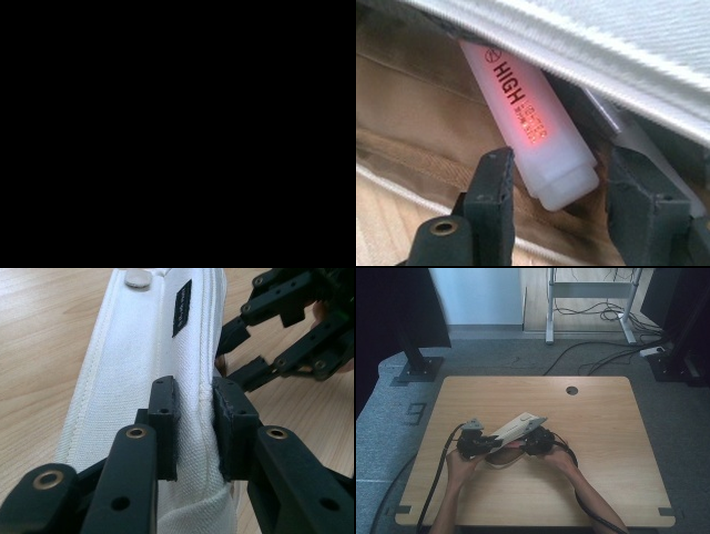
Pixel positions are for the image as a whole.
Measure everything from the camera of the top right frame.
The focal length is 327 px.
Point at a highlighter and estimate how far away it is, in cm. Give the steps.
Position in the image: (530, 128)
Opposite edges: (500, 130), (559, 100)
Size in pixels = √((559 − 500)² + (130 − 100)²) = 66 px
Actual size ≈ 2.0 cm
Distance = focal length × actual size / size in pixels = 327 × 2.0 / 66 = 9.9 cm
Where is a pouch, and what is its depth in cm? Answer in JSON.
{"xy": [386, 93], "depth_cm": 13.8}
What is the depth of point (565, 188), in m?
0.092
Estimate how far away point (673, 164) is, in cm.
13.0
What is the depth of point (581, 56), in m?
0.074
